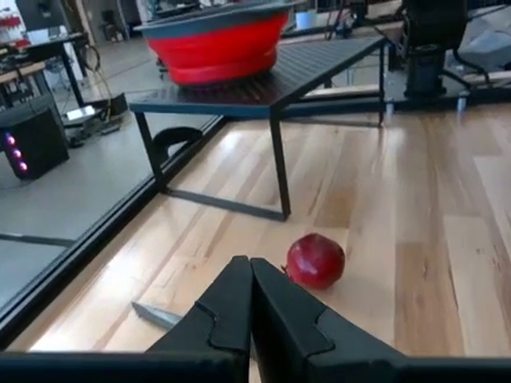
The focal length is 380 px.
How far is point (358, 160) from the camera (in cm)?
53.3
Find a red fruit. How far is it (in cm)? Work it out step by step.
Position in the image: (316, 258)
Opposite edges: (289, 249), (341, 275)
Size in pixels = sqrt((341 - 289)^2 + (275 - 249)^2) = 58 px
Real size ≈ 4.7 cm
Distance = focal length * real size / size in pixels = 380 * 4.7 / 58 = 30.8 cm
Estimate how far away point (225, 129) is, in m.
0.773
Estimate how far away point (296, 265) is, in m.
0.321
